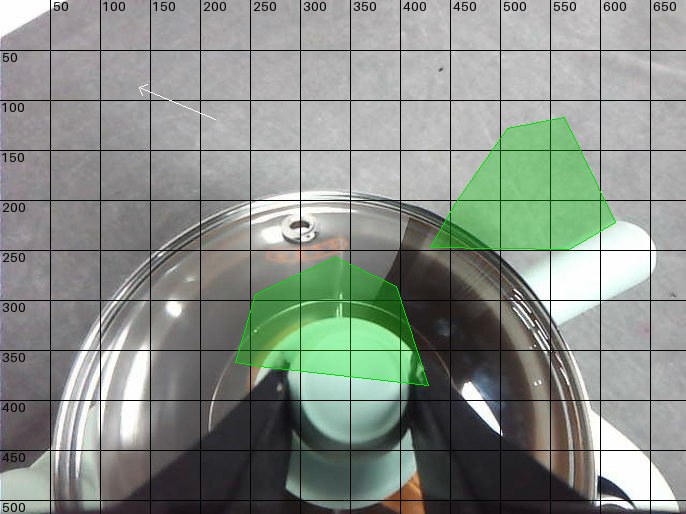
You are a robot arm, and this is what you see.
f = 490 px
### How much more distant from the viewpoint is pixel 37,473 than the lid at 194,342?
3.0 cm.

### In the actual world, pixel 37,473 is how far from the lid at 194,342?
10.0 cm.

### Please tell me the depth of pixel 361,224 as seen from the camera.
18.6 cm.

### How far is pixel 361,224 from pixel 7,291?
26.0 cm.

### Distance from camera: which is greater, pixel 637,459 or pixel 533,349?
Pixel 637,459.

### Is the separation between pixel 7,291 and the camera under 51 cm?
Yep.

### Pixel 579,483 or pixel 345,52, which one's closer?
Pixel 579,483.

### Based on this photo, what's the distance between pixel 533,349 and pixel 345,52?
33.2 cm.

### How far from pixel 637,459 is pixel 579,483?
12.5 cm.

